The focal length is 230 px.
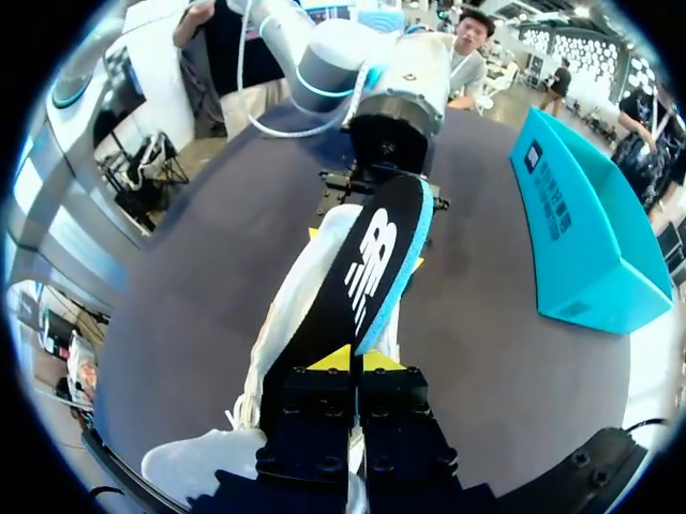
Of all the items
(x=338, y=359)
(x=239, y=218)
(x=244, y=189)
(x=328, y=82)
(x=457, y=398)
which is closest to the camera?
(x=338, y=359)

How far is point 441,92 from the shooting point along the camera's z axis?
202 millimetres

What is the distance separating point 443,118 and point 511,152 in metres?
0.288

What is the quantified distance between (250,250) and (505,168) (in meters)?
0.480

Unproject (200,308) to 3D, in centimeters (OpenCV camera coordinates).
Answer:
(-19.6, 5.7, 22.8)

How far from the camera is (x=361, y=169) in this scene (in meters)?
0.211

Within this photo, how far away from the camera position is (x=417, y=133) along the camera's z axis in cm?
14.8

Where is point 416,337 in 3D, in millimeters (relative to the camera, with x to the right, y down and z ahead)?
(59, 75, 213)

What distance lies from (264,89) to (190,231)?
0.737 meters

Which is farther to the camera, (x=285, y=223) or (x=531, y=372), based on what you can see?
(x=285, y=223)

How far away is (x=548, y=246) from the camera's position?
0.221 meters

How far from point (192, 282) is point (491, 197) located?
1.532ft

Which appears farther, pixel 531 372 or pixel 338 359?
pixel 531 372

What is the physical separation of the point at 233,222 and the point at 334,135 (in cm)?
26.1

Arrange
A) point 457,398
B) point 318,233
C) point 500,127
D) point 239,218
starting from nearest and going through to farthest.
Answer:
point 318,233, point 457,398, point 239,218, point 500,127

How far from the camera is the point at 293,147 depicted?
382mm

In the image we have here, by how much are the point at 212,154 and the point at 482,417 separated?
8.802 ft

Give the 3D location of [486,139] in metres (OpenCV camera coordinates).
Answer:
(0.303, -0.293, 0.413)

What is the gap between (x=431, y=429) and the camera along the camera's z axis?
5.6cm

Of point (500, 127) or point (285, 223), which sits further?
point (500, 127)

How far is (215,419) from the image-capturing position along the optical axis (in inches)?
6.44

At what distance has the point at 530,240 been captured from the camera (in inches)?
10.65

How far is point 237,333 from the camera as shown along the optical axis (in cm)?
21.5
